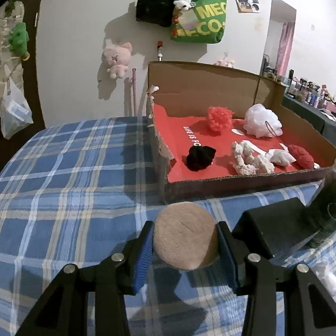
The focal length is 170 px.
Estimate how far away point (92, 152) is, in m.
0.257
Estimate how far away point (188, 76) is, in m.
0.329
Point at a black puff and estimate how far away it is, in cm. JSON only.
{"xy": [200, 158], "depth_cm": 23.1}
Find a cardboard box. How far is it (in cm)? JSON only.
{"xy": [213, 74], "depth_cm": 33.4}
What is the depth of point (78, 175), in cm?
21.2
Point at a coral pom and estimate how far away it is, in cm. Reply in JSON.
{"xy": [219, 119], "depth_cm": 31.6}
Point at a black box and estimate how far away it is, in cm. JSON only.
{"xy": [274, 226], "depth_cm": 10.8}
